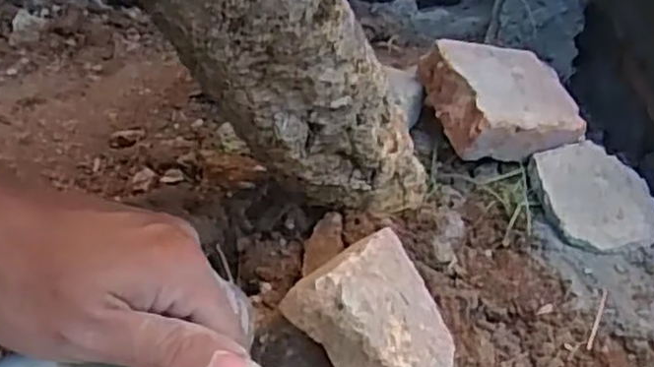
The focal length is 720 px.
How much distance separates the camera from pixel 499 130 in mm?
602

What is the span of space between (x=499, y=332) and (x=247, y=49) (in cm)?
30.4

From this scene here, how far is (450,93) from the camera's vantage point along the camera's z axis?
0.635 m

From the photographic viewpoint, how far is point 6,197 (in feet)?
0.880

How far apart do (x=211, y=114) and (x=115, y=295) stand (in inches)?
18.30

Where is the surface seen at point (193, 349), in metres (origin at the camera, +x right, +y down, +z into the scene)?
(-0.048, 0.060, 0.261)

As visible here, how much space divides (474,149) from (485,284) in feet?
0.389

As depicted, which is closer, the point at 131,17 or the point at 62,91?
the point at 62,91

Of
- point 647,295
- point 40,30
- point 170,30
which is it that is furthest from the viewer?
point 40,30

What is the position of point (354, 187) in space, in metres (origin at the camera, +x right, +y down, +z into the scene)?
(0.020, 0.003, 0.534)

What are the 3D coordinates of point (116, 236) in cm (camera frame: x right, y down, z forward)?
(-7.7, 2.0, 26.8)

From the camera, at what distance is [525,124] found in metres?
0.616

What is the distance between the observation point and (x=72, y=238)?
0.263 metres

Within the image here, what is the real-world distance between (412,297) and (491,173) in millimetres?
211

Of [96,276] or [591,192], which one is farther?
[591,192]

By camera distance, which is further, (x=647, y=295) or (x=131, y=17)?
(x=131, y=17)

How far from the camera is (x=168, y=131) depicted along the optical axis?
27.39 inches

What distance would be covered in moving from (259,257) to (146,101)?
0.291 metres

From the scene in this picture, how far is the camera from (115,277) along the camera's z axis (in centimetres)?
25.4

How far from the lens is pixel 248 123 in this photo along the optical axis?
0.445m

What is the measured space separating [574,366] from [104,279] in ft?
1.342

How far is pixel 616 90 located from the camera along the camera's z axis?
2.648 feet

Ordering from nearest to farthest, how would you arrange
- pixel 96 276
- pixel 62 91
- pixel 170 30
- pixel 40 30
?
pixel 96 276
pixel 170 30
pixel 62 91
pixel 40 30
